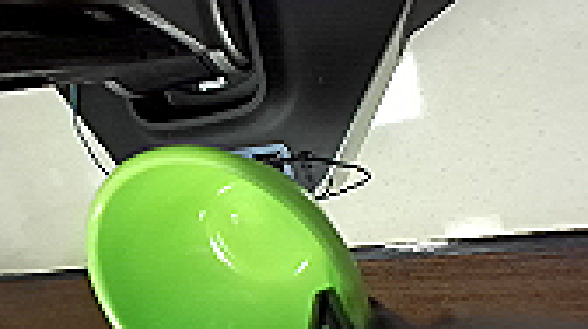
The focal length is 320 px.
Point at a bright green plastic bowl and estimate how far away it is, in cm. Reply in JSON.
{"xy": [218, 250], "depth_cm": 17.8}
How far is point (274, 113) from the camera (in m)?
0.399
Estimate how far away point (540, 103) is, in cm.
61.6
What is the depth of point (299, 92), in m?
0.388
